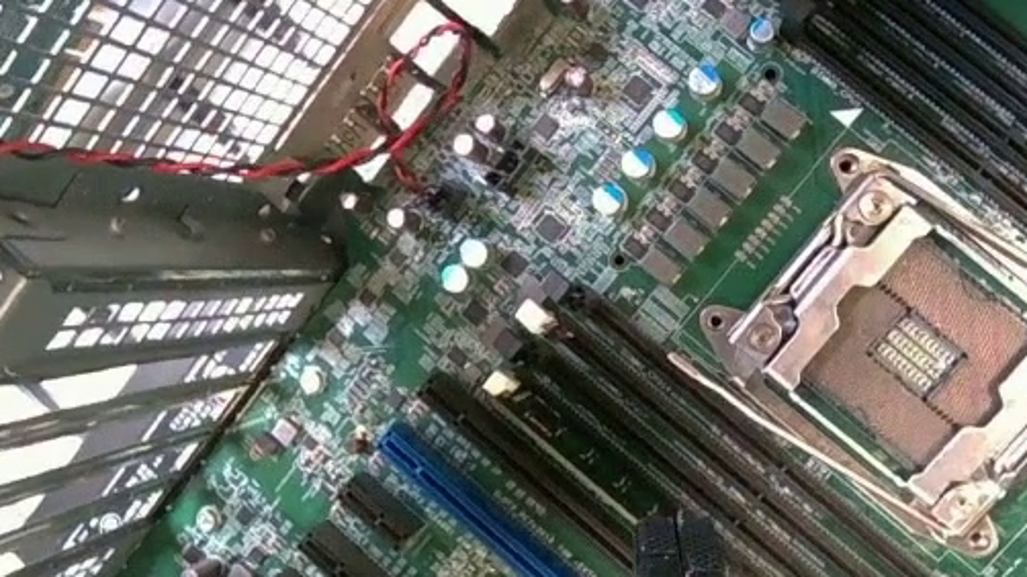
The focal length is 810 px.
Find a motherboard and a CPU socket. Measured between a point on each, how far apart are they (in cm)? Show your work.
Motherboard: at (794, 244), depth: about 22.4 cm
CPU socket: at (927, 357), depth: about 21.9 cm
Gap in the image plane: about 4.7 cm
Depth gap = 22.4 - 21.9 = 0.5 cm
Total distance = sqrt(gap in the image plane^2 + depth gap^2) = sqrt(4.7^2 + 0.5^2) = 4.7 cm
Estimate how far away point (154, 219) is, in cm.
18.2
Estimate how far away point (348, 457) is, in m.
0.25
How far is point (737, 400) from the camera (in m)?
0.22
